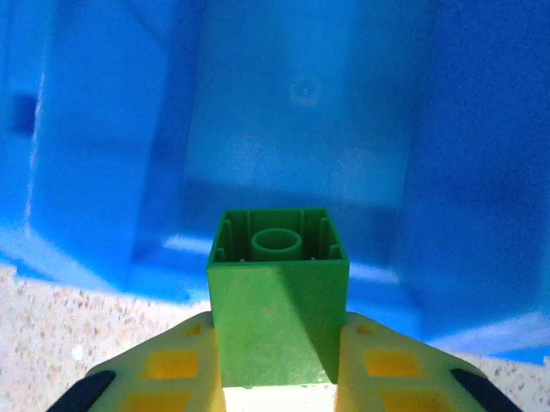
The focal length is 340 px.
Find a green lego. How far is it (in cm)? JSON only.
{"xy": [264, 274], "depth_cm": 7.6}
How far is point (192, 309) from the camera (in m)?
0.20
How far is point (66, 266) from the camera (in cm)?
11.3
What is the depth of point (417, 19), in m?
0.18
